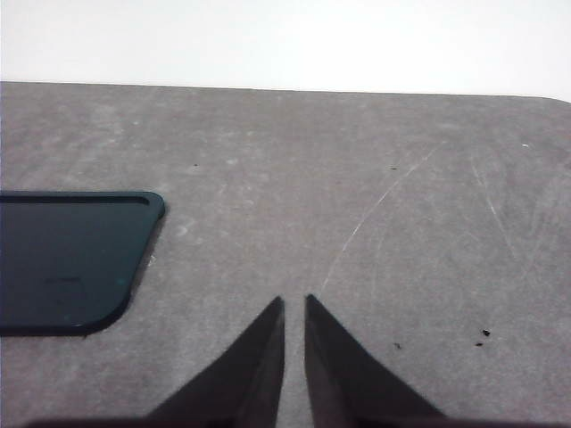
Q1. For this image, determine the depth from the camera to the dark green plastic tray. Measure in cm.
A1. Approx. 30.2cm.

